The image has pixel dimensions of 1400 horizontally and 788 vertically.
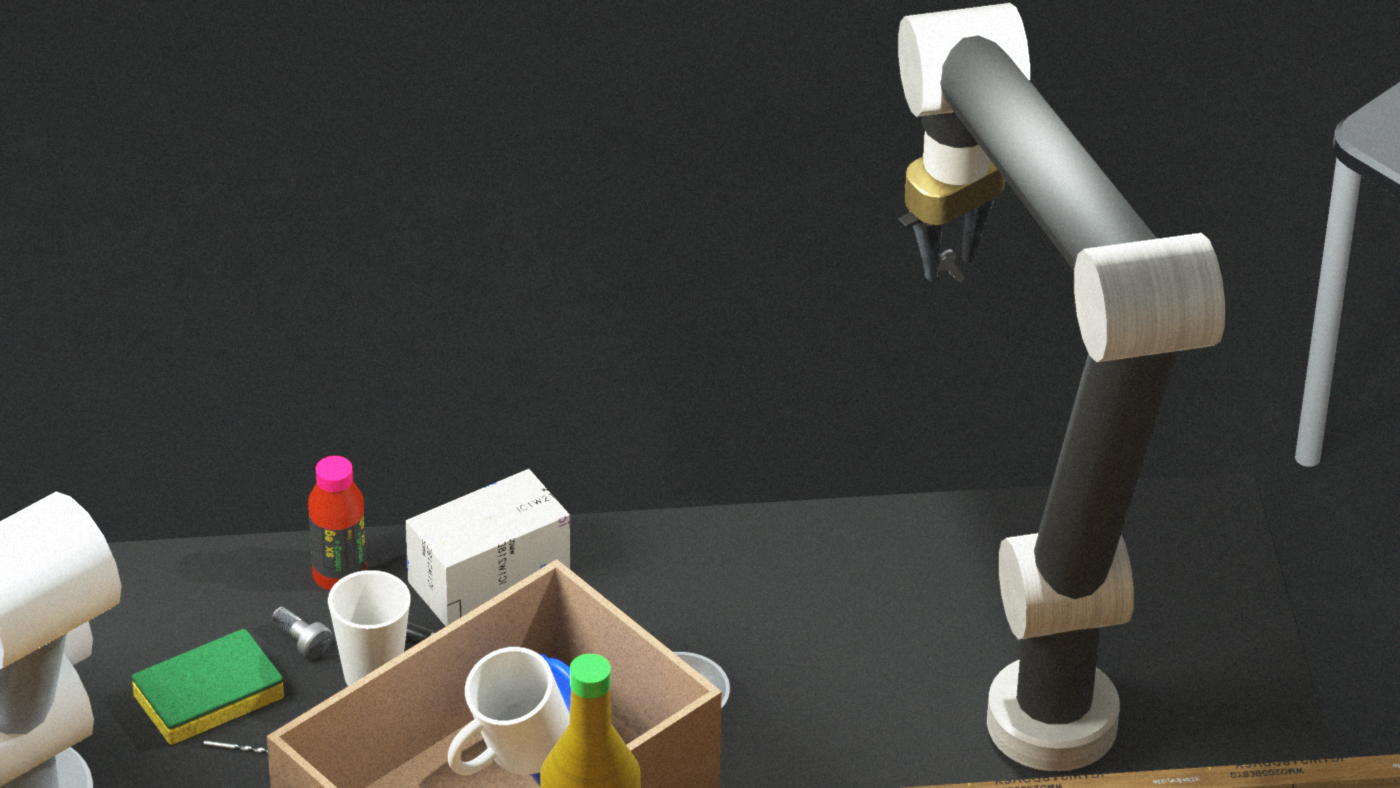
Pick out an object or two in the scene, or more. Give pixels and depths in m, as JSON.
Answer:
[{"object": "mug", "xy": [511, 713], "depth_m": 3.674}, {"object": "box", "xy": [485, 544], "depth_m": 3.838}]

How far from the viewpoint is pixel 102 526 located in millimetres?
5005

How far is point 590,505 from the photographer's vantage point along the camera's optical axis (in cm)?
504.0

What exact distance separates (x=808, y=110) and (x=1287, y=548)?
90.6cm

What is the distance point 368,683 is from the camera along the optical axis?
3.654 metres

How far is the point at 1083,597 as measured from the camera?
364.2 centimetres

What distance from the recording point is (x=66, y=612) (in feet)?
11.263

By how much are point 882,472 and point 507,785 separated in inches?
55.88

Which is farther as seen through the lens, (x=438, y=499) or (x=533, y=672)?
(x=438, y=499)

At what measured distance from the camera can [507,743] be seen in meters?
3.605

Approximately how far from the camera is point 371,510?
16.501 ft

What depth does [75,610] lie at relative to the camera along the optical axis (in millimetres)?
3438

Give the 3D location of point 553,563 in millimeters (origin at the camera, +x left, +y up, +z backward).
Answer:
(119, -138, -3755)

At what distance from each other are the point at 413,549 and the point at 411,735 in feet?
0.650

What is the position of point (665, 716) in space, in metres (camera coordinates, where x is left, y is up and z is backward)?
(0.028, -0.261, -3.726)

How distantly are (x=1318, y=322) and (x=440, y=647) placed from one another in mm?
1567

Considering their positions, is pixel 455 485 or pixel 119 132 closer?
pixel 455 485

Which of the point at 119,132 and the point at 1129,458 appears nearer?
the point at 1129,458
